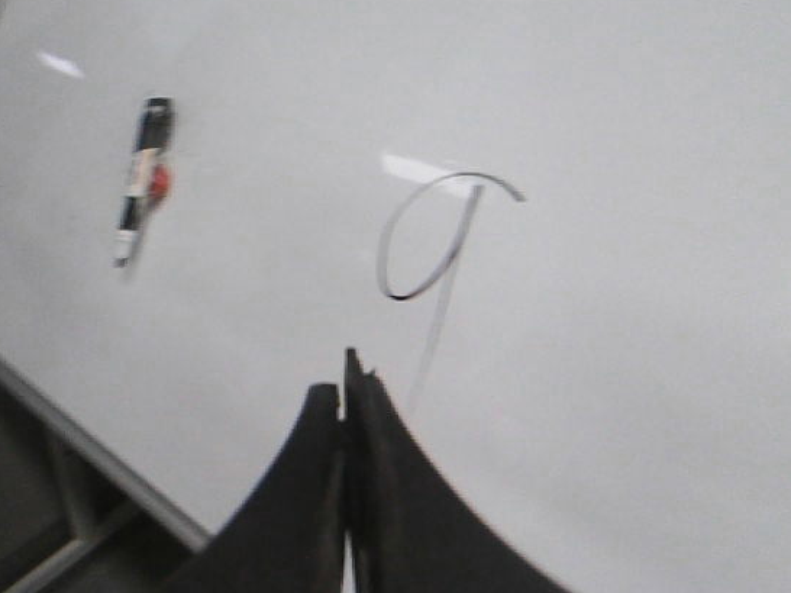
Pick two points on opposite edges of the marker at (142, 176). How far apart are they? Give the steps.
Physical size ≈ 15.2 cm
Opposite edges: (119, 266), (163, 98)
Size in the image = √((163 − 119)² + (266 − 98)²) = 174 px
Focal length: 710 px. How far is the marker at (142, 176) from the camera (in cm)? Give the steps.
Depth = focal length × physical size / size in the image = 710 × 15.2 / 174 = 62.0 cm
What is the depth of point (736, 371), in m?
0.34
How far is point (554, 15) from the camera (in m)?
0.41
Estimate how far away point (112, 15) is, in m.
0.66
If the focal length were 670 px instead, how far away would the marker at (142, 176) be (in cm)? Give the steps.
Depth = focal length × physical size / size in the image = 670 × 15.2 / 174 = 58.5 cm
